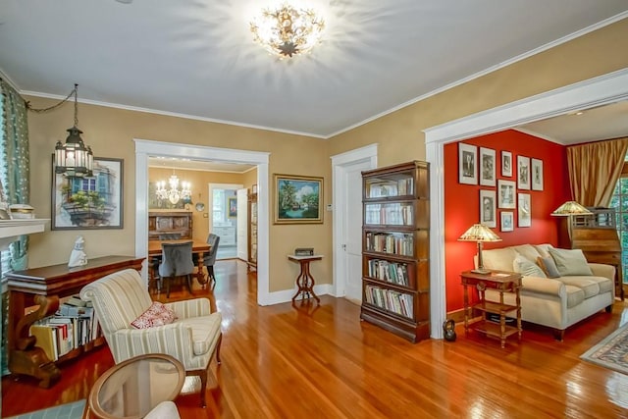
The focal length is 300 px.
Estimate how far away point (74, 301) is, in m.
3.160
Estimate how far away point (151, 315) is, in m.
2.480
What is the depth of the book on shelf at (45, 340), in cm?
264.8
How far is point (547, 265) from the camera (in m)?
4.078
